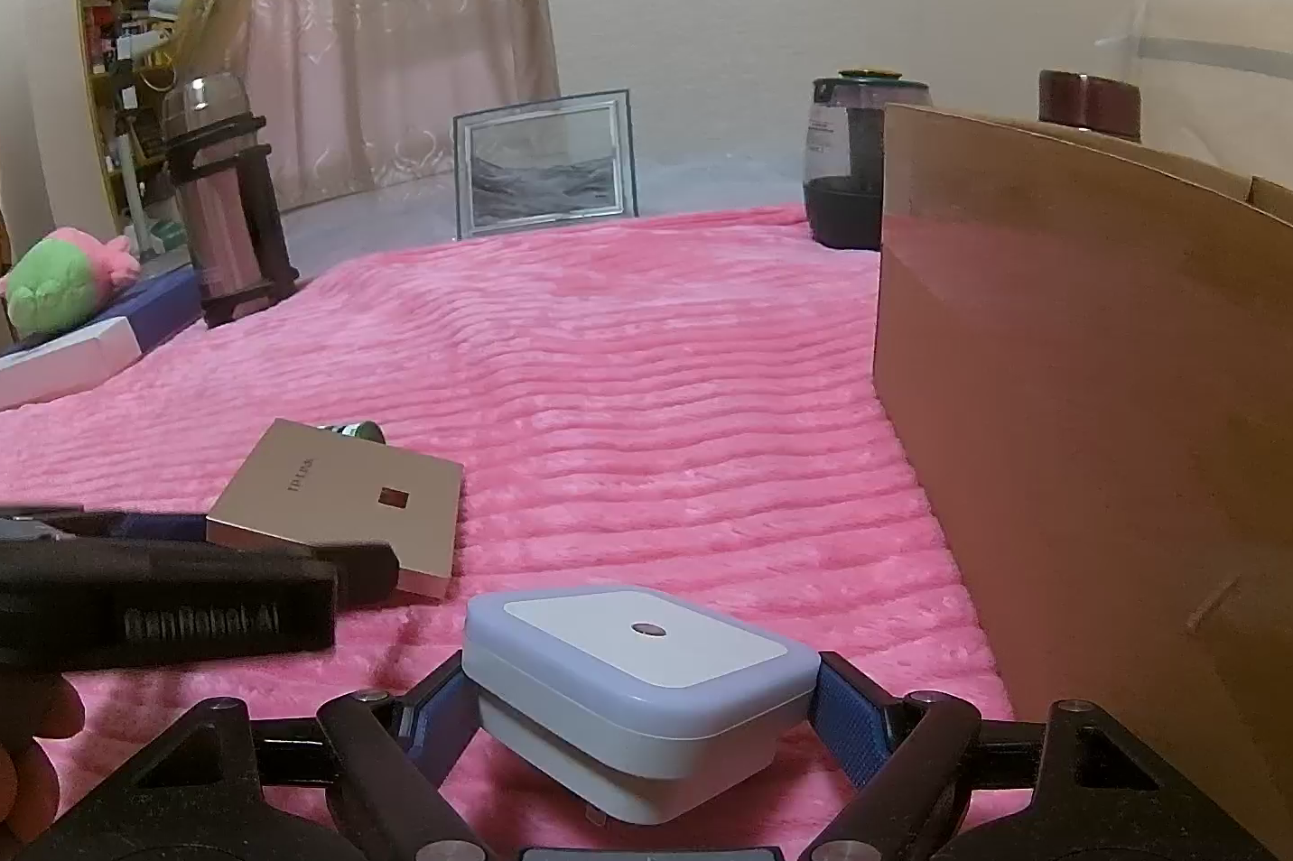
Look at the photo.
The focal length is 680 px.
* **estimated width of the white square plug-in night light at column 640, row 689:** 6.0cm
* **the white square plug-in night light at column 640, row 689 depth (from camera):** 10.0cm
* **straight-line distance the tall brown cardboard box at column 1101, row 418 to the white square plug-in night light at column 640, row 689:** 9.4cm
